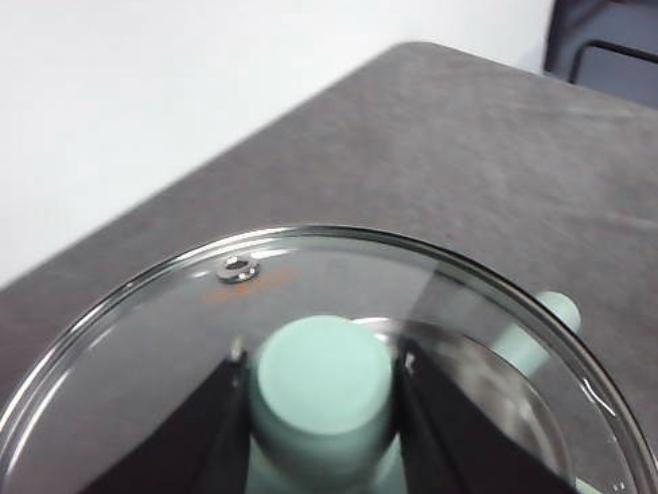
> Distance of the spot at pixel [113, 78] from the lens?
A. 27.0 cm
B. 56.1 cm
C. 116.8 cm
B.
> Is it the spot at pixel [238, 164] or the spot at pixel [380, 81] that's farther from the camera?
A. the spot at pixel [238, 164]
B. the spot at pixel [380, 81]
B.
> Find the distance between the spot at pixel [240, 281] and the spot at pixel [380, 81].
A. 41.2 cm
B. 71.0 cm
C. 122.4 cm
B.
